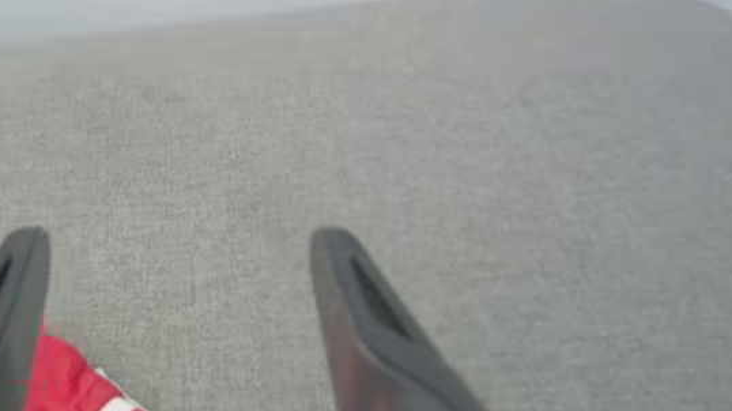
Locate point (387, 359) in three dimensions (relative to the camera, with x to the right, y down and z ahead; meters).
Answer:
(0.002, 0.019, 0.085)

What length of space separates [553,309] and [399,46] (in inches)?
7.37

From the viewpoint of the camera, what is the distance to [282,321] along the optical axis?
24.0 cm

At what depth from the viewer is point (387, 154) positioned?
12.35 inches

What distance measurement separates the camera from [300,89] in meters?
0.35

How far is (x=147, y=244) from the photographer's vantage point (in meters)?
0.26

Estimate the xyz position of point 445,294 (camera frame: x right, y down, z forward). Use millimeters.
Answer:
(27, 32, 259)

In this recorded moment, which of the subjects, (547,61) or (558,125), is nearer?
(558,125)

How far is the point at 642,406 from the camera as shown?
0.774ft

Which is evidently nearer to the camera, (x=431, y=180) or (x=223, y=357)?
(x=223, y=357)

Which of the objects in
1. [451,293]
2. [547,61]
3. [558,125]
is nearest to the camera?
[451,293]

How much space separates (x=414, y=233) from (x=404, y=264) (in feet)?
0.06

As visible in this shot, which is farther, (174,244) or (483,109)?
(483,109)

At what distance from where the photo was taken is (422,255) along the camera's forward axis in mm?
272

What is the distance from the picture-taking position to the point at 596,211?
11.81 inches

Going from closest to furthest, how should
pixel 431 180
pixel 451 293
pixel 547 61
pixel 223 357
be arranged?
pixel 223 357, pixel 451 293, pixel 431 180, pixel 547 61

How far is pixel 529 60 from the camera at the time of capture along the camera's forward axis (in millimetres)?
387

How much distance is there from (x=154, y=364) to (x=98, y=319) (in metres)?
0.03

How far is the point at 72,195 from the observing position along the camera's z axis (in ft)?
0.91

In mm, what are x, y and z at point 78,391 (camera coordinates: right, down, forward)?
(-88, 59, 193)

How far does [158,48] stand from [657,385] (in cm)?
30.1

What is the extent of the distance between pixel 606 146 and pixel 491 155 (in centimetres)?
5.1

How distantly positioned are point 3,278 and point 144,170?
0.21m
